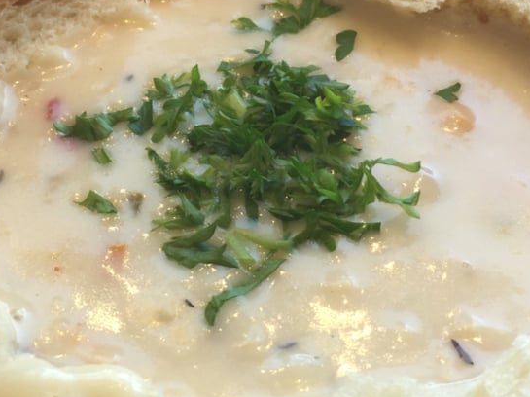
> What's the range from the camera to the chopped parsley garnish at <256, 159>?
about 220 mm
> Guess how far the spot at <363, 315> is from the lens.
about 202 mm
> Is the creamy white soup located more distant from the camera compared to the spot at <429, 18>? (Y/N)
N
